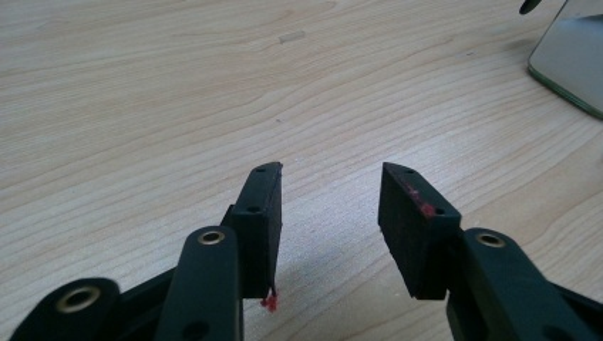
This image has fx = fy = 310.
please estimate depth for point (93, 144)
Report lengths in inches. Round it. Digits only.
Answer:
6
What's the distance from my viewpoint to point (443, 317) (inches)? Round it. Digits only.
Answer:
4
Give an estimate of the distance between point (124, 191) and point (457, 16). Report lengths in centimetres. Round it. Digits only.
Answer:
28
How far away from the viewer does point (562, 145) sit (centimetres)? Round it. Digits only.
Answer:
17
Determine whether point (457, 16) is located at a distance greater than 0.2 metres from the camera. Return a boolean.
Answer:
true
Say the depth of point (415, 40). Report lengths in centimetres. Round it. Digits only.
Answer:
23
